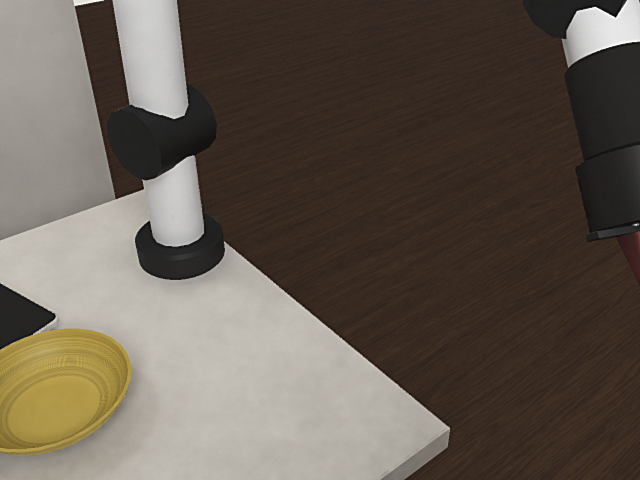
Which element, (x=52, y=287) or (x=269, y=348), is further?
(x=52, y=287)

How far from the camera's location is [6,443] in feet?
1.908

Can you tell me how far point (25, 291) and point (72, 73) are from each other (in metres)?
0.411

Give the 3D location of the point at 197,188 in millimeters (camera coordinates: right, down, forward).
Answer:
(-137, -58, 764)

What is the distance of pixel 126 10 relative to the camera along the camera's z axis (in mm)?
628

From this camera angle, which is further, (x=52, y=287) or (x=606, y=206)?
(x=52, y=287)

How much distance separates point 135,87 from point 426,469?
1260mm

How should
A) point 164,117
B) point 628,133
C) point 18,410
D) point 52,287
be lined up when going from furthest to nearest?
1. point 52,287
2. point 164,117
3. point 18,410
4. point 628,133

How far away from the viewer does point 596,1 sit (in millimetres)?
503

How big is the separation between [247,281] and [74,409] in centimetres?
23.8

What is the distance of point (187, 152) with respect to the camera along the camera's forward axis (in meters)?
0.718

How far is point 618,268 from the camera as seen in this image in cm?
226.6

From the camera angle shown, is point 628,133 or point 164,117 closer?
point 628,133

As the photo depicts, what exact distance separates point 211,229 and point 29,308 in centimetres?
21.6

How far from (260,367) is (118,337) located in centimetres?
15.7

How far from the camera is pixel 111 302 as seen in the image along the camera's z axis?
752mm

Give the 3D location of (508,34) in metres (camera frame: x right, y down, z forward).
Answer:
(1.178, -1.284, 4.257)

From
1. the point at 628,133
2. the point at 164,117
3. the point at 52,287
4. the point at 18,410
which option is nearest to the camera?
the point at 628,133

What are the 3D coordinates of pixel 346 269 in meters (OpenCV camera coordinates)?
(0.089, 0.099, 2.280)

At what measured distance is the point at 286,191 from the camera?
8.878 ft

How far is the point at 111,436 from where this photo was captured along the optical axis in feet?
1.969

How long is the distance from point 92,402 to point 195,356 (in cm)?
10.6

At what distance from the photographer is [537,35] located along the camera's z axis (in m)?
4.234
